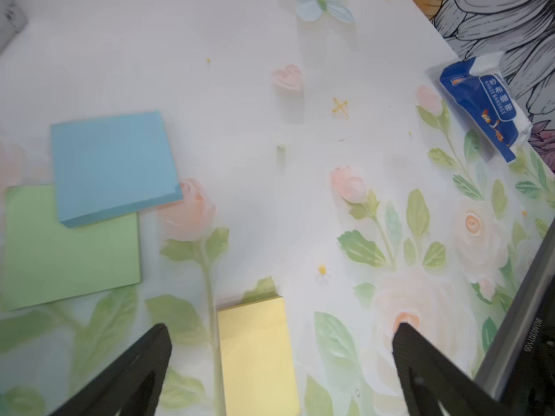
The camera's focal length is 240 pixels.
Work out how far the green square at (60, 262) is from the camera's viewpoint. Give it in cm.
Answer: Estimated at 17.4 centimetres.
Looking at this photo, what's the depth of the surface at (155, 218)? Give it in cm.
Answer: Roughly 19.8 centimetres.
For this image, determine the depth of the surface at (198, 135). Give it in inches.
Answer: That's 8.9 inches.
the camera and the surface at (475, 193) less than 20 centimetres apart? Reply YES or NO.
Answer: NO
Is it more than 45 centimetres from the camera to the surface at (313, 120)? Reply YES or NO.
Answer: NO
